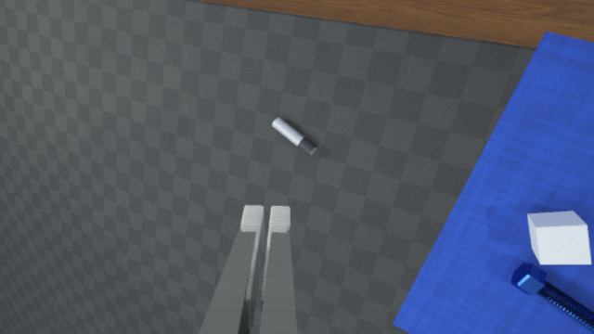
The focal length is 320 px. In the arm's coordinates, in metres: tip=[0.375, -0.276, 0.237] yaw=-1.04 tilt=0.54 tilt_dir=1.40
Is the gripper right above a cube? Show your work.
Cube: pixel (560, 237)
Going straight down, the gripper lands at: (365, 148)
Error right in the picture ≈ 0.132 m
Error up in the picture ≈ -0.038 m
Picture right, in the arm's axes = (cos(yaw), sin(yaw)) = (cos(-1.04), sin(-1.04)) = (0.506, -0.862)
Picture up, in the arm's axes = (-sin(yaw), cos(yaw)) = (0.862, 0.506)
Move = error right * picture right + error up * picture up = 0.132 * (0.506, -0.862) + (-0.038) * (0.862, 0.506) = (0.034, -0.133) m
Target = tip + move = (0.375, -0.276) + (0.034, -0.133) = (0.409, -0.409) m
Distance to move = sqrt(0.034^2 + (-0.133)^2) = 0.137 m
Lined up (within 0.02 m)? 0.137 >= 0.02, so no
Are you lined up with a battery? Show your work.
Battery: pixel (294, 136)
Going straight down, the gripper lands at: (365, 148)
Error right in the picture ≈ -0.059 m
Error up in the picture ≈ 0.006 m
Picture right, in the arm's axes = (cos(yaw), sin(yaw)) = (cos(-1.04), sin(-1.04)) = (0.506, -0.862)
Picture up, in the arm's axes = (-sin(yaw), cos(yaw)) = (0.862, 0.506)
Move = error right * picture right + error up * picture up = -0.059 * (0.506, -0.862) + 0.006 * (0.862, 0.506) = (-0.025, 0.054) m
Target = tip + move = (0.375, -0.276) + (-0.025, 0.054) = (0.350, -0.222) m
Distance to move = sqrt((-0.025)^2 + 0.054^2) = 0.060 m
Lined up (within 0.02 m)? 0.060 >= 0.02, so no
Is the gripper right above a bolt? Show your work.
Bolt: pixel (537, 284)
Going straight down, the gripper lands at: (365, 148)
Error right in the picture ≈ 0.128 m
Error up in the picture ≈ -0.076 m
Picture right, in the arm's axes = (cos(yaw), sin(yaw)) = (cos(-1.04), sin(-1.04)) = (0.506, -0.862)
Picture up, in the arm's axes = (-sin(yaw), cos(yaw)) = (0.862, 0.506)
Move = error right * picture right + error up * picture up = 0.128 * (0.506, -0.862) + (-0.076) * (0.862, 0.506) = (-0.001, -0.149) m
Target = tip + move = (0.375, -0.276) + (-0.001, -0.149) = (0.374, -0.425) m
Distance to move = sqrt((-0.001)^2 + (-0.149)^2) = 0.149 m
Lined up (within 0.02 m)? 0.149 >= 0.02, so no
